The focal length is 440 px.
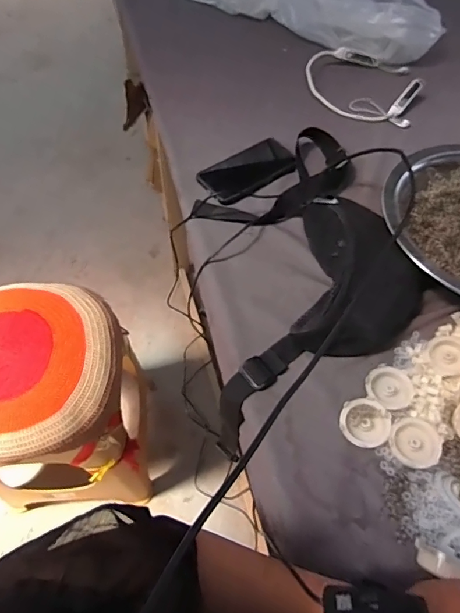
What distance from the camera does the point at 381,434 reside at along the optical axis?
1.601ft

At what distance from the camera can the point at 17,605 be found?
0.19 metres

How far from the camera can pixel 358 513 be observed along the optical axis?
46.3 centimetres

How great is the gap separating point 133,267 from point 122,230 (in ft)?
0.51

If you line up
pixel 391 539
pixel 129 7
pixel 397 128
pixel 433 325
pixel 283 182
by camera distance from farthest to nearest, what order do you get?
1. pixel 129 7
2. pixel 397 128
3. pixel 283 182
4. pixel 433 325
5. pixel 391 539

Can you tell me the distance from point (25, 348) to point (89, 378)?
0.12 m

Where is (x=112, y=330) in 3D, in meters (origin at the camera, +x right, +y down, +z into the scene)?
(-0.205, 0.041, 0.770)

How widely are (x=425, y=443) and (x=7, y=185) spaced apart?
1554mm

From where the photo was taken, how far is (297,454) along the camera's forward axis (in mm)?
491

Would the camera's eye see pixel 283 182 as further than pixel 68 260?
No

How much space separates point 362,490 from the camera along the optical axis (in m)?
0.47

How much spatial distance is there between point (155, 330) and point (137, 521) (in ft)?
3.09

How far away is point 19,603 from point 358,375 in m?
0.42

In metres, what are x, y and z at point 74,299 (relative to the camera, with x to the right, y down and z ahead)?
(-0.277, -0.012, 0.786)

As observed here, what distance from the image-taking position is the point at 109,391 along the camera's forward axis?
0.73m

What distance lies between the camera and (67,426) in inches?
26.77

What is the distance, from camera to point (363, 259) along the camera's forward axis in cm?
51.5

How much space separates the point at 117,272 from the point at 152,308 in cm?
20.3

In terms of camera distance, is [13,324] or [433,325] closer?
[433,325]

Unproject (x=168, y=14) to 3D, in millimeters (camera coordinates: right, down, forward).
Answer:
(-135, -643, 973)

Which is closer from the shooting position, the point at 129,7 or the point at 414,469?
the point at 414,469

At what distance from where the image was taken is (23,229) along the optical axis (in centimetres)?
147.6

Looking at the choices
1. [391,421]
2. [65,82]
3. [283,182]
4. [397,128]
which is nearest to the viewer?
[391,421]
